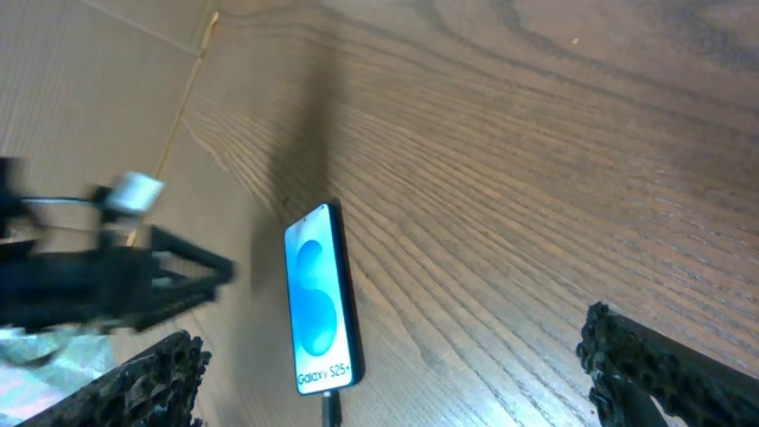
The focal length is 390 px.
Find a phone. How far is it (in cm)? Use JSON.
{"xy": [327, 355], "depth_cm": 31.0}
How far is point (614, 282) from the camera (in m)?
0.195
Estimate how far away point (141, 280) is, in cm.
28.1
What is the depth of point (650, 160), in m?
0.195
